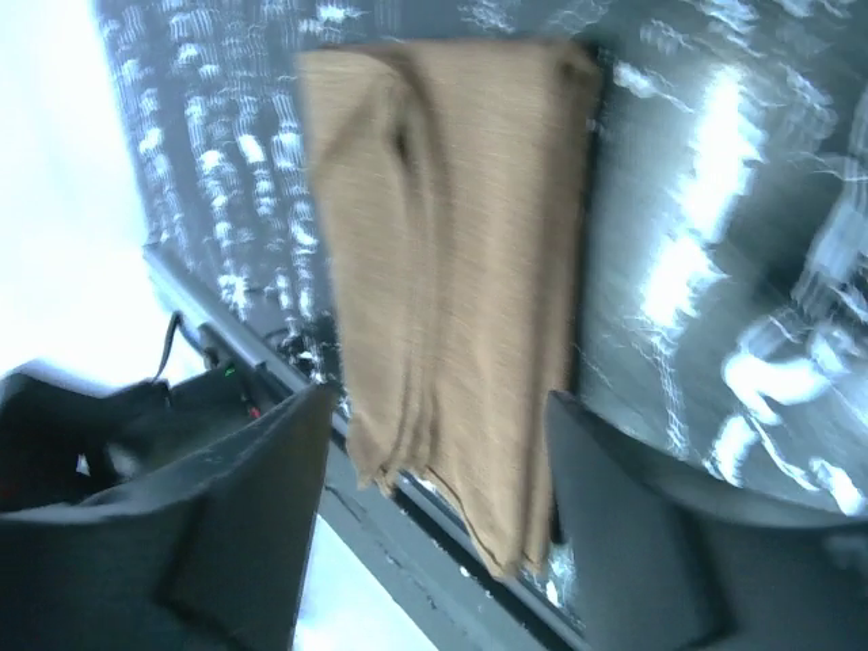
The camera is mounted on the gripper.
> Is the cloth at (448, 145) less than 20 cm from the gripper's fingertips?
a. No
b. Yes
b. Yes
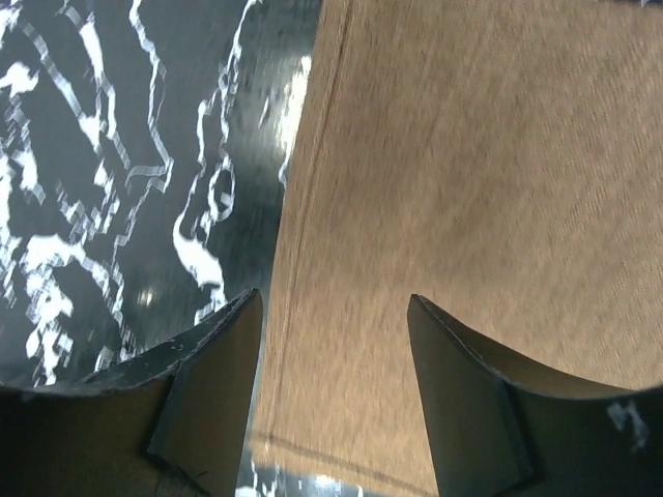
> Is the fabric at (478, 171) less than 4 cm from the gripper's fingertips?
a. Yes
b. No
b. No
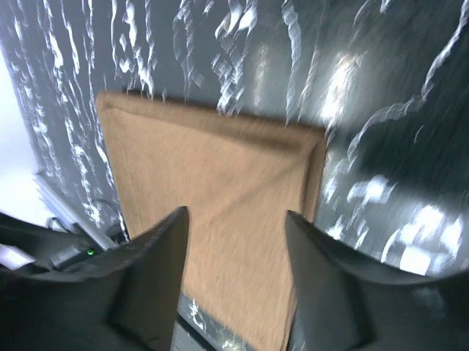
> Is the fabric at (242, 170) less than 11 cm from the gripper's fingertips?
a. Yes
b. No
a. Yes
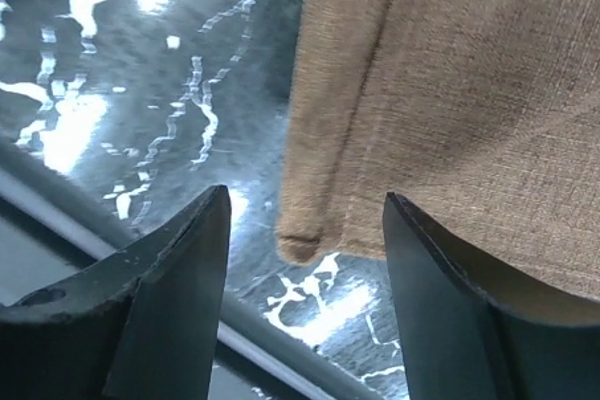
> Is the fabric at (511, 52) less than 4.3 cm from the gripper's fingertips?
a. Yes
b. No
b. No
